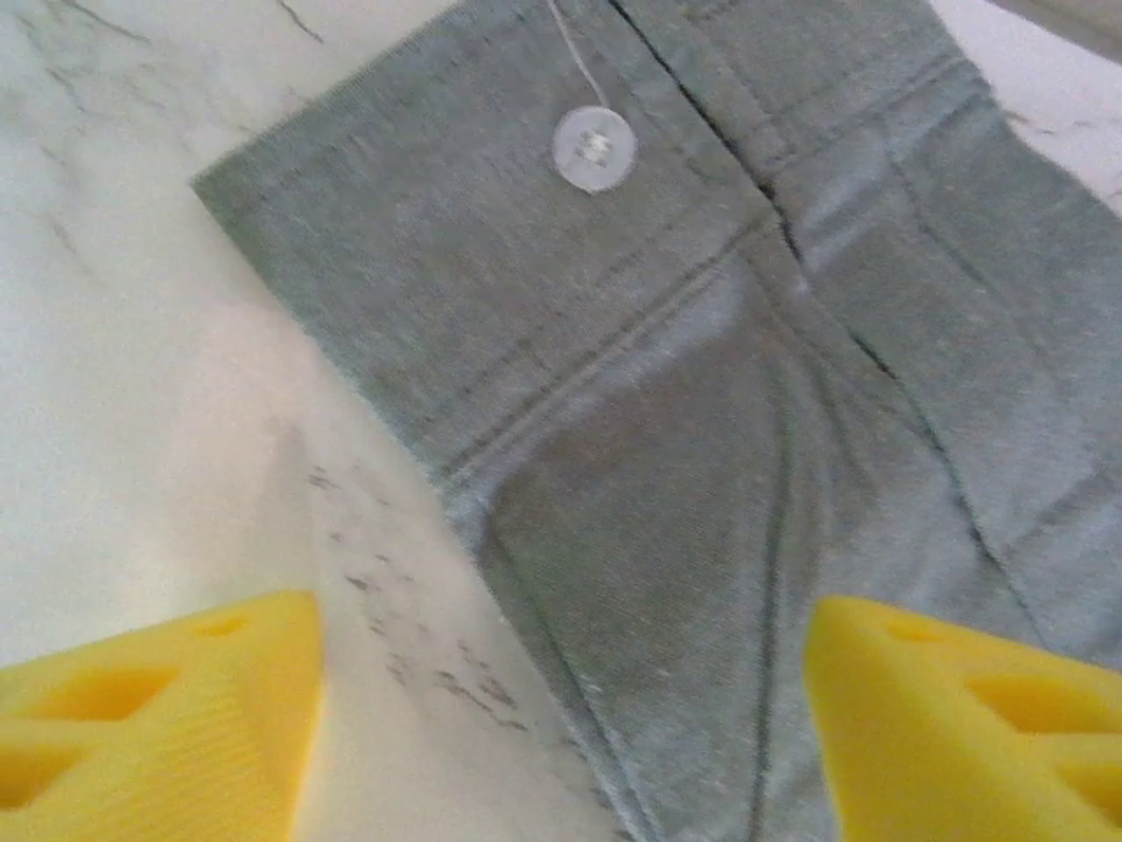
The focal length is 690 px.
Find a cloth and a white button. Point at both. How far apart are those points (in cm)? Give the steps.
Cloth: pixel (761, 378), depth ≈ 10.5 cm
White button: pixel (593, 139), depth ≈ 10.4 cm
Offset in the image plane ≈ 4.4 cm
Depth offset = 10.5 − 10.4 = 0.1 cm
Distance = √(offset in the image plane² + depth offset²) = √(4.4² + 0.1²) = 4.4 cm
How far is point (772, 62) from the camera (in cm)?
10.9
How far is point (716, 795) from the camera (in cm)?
9.9
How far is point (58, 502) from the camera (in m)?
0.090
